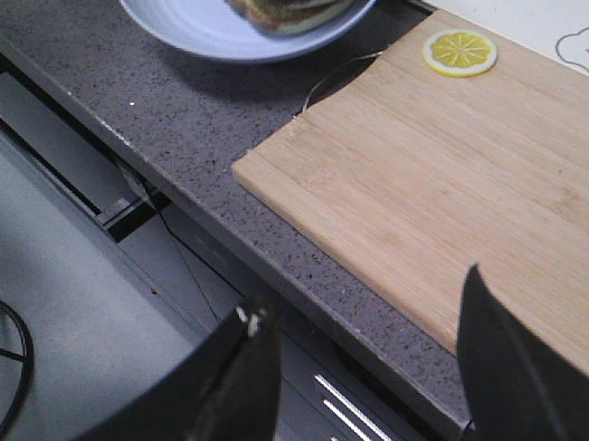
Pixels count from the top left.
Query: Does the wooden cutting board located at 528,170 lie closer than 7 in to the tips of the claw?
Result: No.
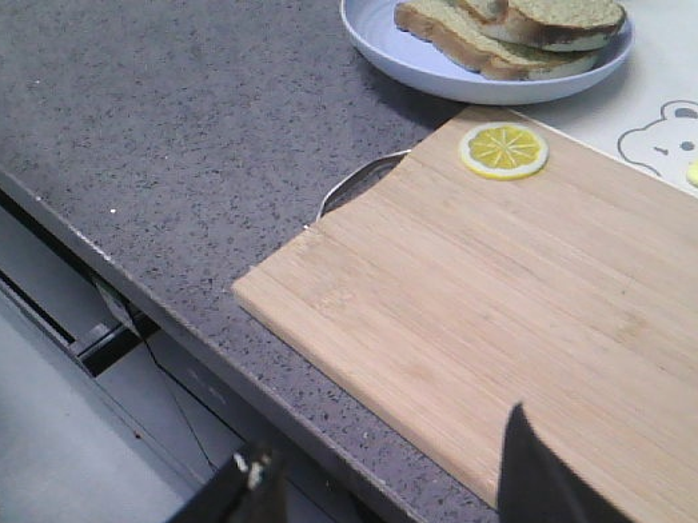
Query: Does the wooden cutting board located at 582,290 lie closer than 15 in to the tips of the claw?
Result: Yes.
